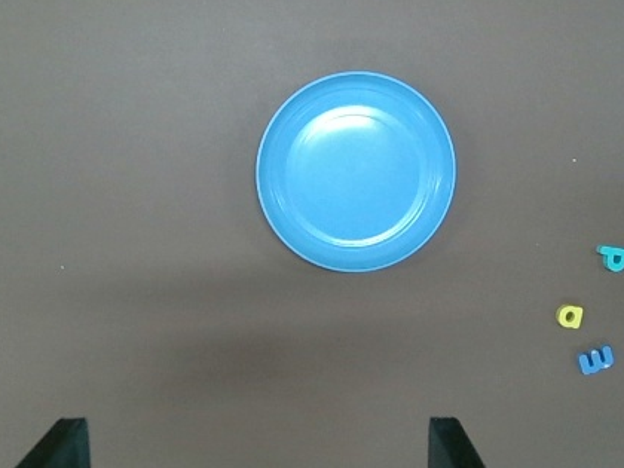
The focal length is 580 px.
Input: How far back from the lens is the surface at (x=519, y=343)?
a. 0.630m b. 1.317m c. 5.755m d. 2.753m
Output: a
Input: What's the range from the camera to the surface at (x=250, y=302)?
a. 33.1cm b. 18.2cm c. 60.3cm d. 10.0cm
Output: c
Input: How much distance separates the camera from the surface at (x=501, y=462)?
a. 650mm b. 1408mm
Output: a
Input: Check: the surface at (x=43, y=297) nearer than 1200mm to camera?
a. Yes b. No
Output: a
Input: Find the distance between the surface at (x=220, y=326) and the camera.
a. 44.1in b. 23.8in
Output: b
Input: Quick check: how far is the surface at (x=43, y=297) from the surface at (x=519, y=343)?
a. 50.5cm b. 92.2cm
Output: a
